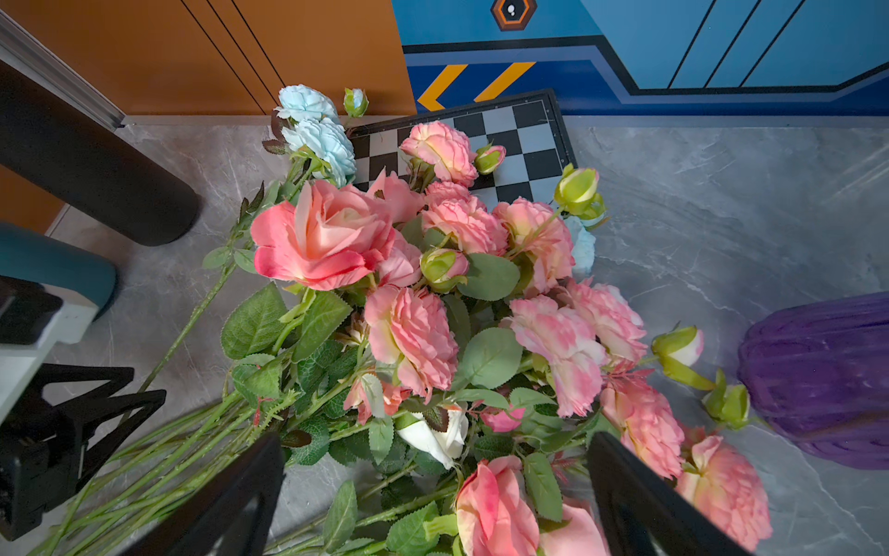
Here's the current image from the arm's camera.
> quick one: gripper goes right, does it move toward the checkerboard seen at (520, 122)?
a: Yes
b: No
a
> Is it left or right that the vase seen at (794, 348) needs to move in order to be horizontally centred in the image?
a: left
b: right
a
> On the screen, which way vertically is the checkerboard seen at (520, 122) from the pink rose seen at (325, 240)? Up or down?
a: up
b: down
a
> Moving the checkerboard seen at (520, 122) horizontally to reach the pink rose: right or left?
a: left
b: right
a
